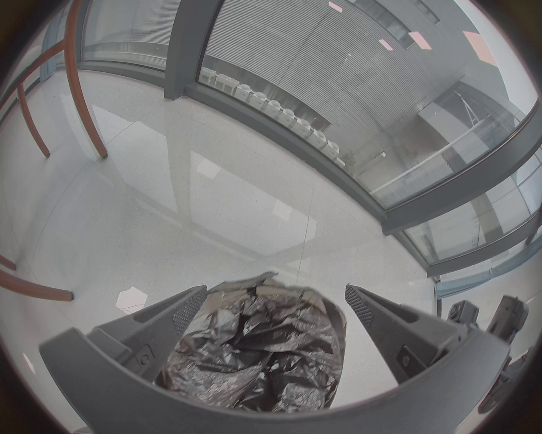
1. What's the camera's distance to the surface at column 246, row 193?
Depth: 46.8cm.
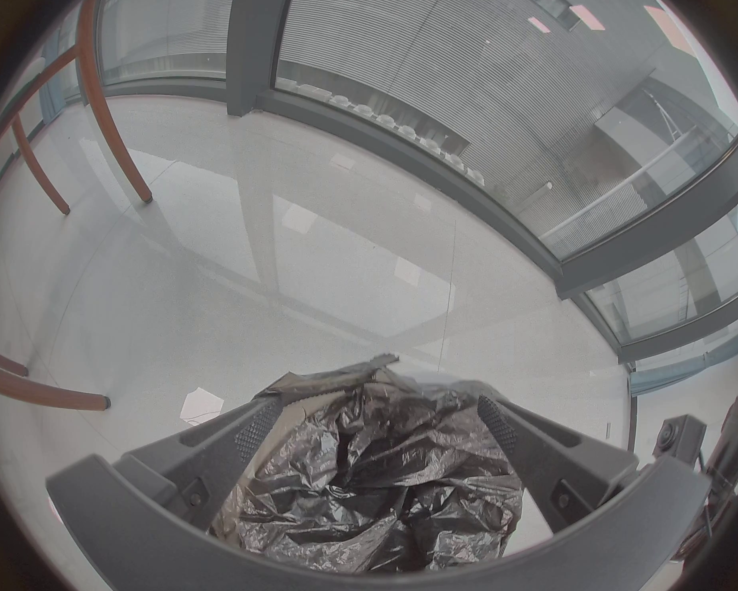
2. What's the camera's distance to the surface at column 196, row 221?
Depth: 32.8cm.
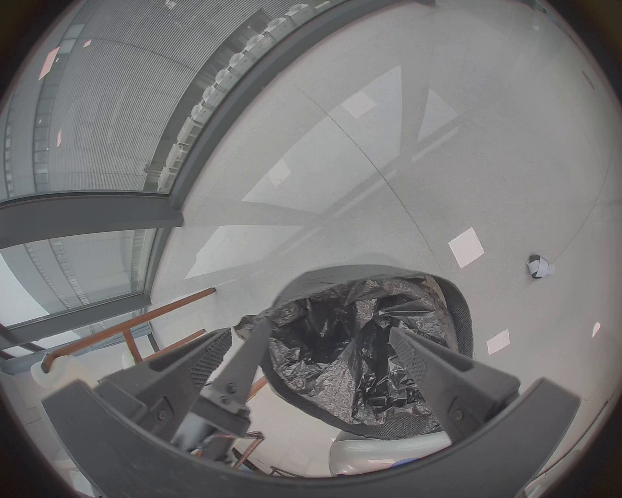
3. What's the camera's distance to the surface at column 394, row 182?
Depth: 31.9cm.
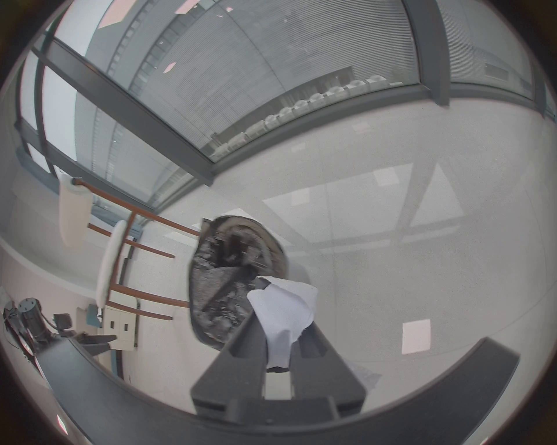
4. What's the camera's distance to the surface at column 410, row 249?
Depth: 30.4cm.
